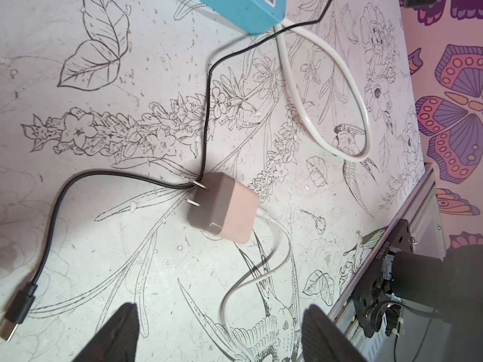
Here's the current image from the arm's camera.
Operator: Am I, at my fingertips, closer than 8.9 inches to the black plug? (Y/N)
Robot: Y.
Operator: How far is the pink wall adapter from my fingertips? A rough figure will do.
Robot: The distance separating the pink wall adapter from the fingertips is 4 inches.
